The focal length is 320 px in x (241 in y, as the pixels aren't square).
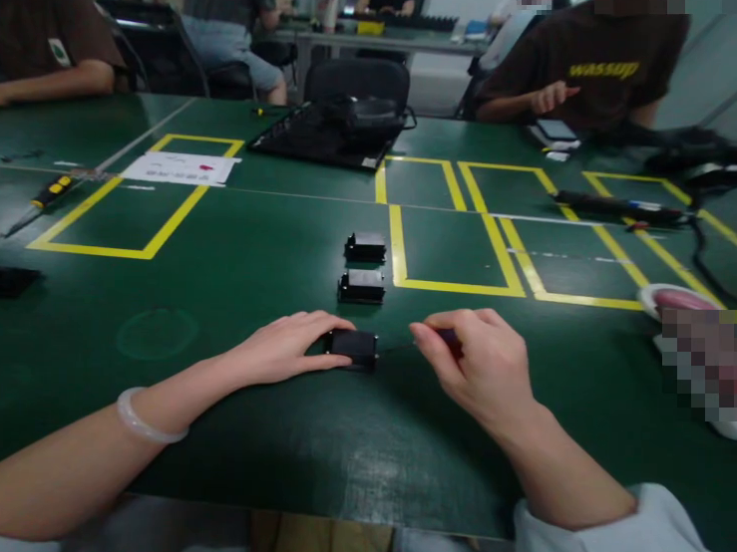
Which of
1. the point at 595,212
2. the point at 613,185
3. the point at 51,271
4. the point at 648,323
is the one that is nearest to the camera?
the point at 51,271

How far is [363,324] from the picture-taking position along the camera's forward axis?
15.88 inches

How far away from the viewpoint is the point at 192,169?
0.657 m

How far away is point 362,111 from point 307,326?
81.0cm

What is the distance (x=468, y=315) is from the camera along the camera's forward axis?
0.220 m

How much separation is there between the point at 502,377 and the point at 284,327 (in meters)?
0.194

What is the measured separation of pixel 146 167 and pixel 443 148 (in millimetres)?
867

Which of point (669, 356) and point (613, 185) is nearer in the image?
point (669, 356)

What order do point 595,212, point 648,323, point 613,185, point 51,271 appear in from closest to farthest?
point 51,271 → point 648,323 → point 595,212 → point 613,185

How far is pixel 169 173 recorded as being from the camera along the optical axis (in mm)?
629

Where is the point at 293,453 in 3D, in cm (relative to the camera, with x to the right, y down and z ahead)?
(-6.7, 21.2, 25.5)

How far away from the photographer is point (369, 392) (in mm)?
324

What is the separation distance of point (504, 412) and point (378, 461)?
132 mm

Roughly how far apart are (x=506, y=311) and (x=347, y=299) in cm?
21.9

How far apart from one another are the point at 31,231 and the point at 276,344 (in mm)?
504

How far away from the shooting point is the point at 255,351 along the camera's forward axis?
270mm

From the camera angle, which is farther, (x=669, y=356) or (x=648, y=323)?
(x=648, y=323)

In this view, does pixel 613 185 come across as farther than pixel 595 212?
Yes

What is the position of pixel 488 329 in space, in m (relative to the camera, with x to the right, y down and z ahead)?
(0.076, 0.048, 0.219)

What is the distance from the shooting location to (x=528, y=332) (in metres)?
0.437

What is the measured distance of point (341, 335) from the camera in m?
0.334

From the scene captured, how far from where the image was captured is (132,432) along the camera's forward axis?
200mm

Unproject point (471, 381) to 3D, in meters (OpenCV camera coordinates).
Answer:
(0.067, 0.096, 0.221)
